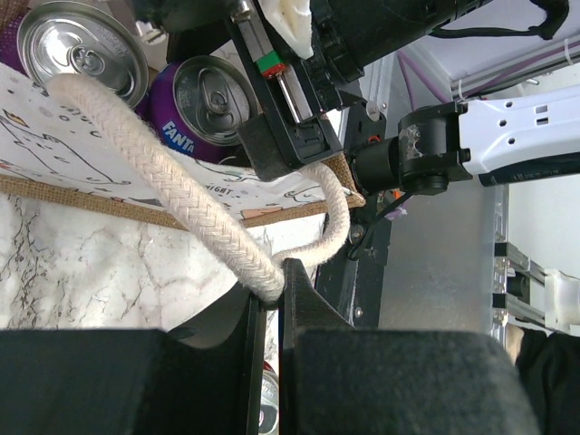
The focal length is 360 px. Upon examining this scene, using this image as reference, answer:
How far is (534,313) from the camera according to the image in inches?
32.92

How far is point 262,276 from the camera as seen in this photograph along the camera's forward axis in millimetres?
101

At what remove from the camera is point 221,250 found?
3.69 inches

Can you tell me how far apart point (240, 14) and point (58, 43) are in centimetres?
10.2

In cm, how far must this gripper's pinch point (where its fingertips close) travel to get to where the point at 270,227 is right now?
22.2

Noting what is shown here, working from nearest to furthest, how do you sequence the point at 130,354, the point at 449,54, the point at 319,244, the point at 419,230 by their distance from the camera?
1. the point at 130,354
2. the point at 319,244
3. the point at 419,230
4. the point at 449,54

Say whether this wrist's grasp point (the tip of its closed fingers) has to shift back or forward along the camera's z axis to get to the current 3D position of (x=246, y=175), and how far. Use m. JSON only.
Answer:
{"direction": "forward", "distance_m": 0.029}

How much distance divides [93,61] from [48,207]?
0.419ft

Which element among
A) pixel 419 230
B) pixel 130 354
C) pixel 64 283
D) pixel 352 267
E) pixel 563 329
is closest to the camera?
pixel 130 354

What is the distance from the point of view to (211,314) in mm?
88

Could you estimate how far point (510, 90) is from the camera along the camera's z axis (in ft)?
2.364

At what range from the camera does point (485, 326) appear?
2.309 ft

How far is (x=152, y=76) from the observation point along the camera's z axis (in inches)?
11.57

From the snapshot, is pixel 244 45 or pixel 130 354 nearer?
pixel 130 354

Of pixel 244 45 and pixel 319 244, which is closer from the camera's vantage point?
pixel 244 45

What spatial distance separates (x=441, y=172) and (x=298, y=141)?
28.2 centimetres

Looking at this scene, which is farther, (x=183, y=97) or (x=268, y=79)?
(x=183, y=97)

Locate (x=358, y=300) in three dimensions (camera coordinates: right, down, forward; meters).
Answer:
(0.082, 0.099, 0.449)

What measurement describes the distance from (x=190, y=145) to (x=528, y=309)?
2.934 ft

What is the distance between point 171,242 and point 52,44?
0.568 feet

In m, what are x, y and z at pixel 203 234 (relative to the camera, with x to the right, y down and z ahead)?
(-0.023, 0.003, 0.091)

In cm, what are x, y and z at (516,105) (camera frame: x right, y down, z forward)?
(20.6, -10.8, 32.5)

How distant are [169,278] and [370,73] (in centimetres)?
40.0

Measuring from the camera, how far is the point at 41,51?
0.152m

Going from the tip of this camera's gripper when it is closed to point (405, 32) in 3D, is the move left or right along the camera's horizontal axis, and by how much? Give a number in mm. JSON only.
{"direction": "right", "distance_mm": 49}

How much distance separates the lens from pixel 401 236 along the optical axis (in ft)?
1.735

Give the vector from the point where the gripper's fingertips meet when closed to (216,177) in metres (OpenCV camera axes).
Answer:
(-0.032, -0.041, 0.031)
